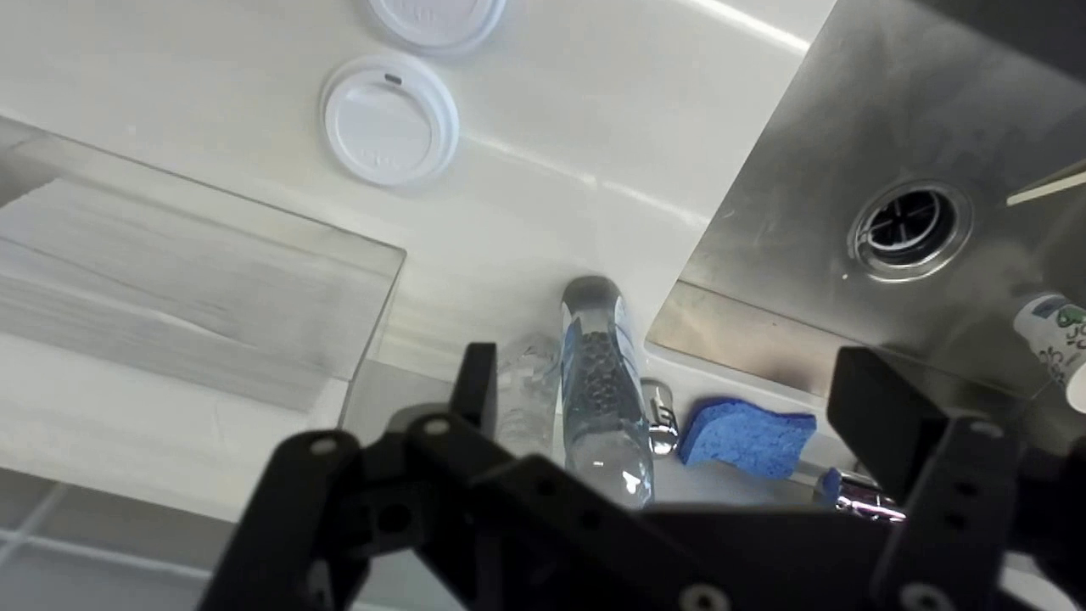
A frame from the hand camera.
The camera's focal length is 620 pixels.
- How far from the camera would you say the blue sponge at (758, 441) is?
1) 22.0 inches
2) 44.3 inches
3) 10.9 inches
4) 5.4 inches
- 1
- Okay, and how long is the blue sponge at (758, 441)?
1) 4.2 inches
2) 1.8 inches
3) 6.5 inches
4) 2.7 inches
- 1
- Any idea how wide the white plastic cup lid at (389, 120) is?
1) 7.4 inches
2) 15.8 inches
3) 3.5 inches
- 3
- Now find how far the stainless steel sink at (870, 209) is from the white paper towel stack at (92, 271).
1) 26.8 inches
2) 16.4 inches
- 1
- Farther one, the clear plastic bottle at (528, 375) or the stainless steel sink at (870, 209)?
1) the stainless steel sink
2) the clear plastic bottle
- 1
